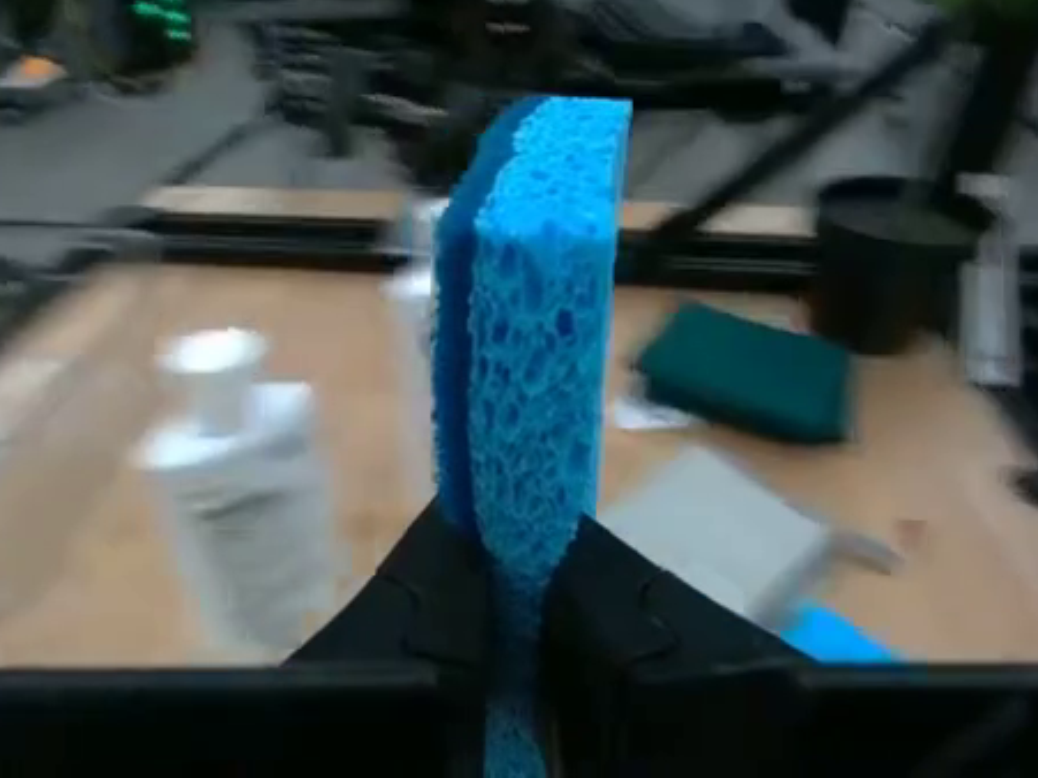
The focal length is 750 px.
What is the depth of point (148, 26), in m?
4.54
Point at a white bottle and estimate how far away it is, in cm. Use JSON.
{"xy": [231, 456], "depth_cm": 26.1}
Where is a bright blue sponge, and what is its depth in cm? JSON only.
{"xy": [528, 226], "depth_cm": 7.0}
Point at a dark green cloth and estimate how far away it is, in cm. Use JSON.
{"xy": [758, 376], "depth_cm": 47.8}
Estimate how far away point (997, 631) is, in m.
0.35
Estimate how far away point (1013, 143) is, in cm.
50.9
